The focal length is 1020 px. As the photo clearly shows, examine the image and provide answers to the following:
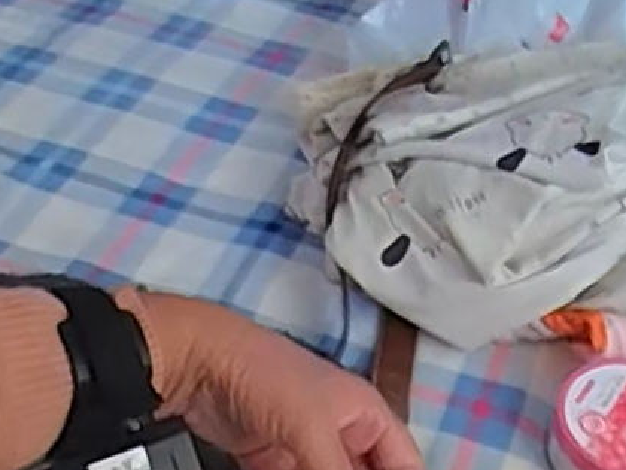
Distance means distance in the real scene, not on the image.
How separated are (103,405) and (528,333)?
1.158ft

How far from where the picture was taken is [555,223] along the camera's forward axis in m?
0.692

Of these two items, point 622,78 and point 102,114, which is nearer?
point 622,78

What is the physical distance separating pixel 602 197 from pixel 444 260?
0.119 m

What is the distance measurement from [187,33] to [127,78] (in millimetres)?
94

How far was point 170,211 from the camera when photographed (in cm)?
82.4

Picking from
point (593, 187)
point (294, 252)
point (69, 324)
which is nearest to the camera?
point (69, 324)

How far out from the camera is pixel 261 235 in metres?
0.791

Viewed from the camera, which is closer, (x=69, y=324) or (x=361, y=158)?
(x=69, y=324)

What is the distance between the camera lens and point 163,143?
86.3 cm

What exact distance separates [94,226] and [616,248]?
39.6cm

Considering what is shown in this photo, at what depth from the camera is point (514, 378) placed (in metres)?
0.714

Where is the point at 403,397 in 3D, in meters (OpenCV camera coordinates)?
(0.060, 0.107, 0.676)

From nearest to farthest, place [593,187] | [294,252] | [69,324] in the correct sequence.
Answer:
[69,324]
[593,187]
[294,252]

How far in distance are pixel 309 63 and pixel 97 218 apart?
26.6cm

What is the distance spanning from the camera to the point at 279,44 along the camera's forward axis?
982 millimetres

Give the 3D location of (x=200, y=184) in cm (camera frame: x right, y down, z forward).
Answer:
(-9.1, -4.1, 83.8)

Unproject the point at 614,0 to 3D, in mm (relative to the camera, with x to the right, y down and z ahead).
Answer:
(270, -209, 897)

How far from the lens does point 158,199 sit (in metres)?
0.827

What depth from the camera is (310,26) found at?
1018mm

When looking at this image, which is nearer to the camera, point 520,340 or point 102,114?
point 520,340

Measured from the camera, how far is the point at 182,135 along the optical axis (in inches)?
34.47

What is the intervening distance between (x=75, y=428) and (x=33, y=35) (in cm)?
62.1
